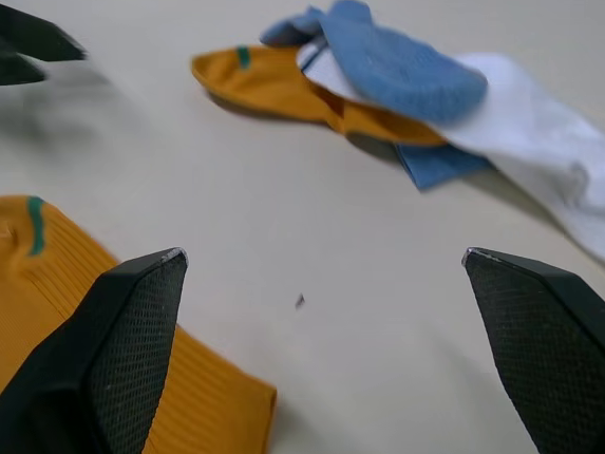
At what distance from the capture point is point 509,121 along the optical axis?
0.231 metres

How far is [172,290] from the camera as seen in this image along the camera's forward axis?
93 mm

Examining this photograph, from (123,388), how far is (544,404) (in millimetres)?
72

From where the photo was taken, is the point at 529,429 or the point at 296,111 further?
the point at 296,111

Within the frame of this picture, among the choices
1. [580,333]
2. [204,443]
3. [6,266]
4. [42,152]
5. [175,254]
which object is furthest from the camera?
[42,152]

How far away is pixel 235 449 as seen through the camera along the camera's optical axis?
0.522 ft

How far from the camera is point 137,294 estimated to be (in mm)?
73

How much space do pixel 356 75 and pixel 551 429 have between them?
8.43 inches

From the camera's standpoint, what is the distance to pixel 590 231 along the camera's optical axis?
0.685 ft

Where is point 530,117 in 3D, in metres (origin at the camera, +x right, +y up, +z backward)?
(0.131, 0.063, -0.236)

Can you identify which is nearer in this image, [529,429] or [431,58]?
[529,429]

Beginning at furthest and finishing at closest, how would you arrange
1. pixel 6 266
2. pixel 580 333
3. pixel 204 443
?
pixel 6 266, pixel 204 443, pixel 580 333

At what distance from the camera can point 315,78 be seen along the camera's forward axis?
0.266 meters

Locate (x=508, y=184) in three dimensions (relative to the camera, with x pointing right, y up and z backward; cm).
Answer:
(11.7, 2.4, -23.5)

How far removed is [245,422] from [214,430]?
0.013 m

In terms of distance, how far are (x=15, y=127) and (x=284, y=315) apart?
0.241 m

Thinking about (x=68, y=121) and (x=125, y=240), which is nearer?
(x=125, y=240)

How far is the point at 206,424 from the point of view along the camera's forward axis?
164 mm

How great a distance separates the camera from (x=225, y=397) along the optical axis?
16.9cm

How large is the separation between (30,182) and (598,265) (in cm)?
32.4

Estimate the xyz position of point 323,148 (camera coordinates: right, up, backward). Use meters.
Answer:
(0.013, 0.049, -0.258)

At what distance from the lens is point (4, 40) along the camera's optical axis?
26.3 cm

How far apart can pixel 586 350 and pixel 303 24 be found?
0.956 feet
